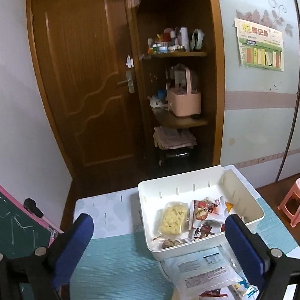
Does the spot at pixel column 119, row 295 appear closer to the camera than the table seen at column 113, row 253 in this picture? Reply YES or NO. YES.
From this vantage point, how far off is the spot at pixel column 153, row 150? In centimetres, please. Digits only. 166.9
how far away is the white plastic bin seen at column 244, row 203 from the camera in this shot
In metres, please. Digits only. 0.445
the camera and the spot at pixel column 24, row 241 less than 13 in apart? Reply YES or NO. NO.
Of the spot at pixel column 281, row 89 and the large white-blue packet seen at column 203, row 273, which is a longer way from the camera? spot at pixel column 281, row 89
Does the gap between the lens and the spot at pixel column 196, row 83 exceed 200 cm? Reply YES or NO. NO.
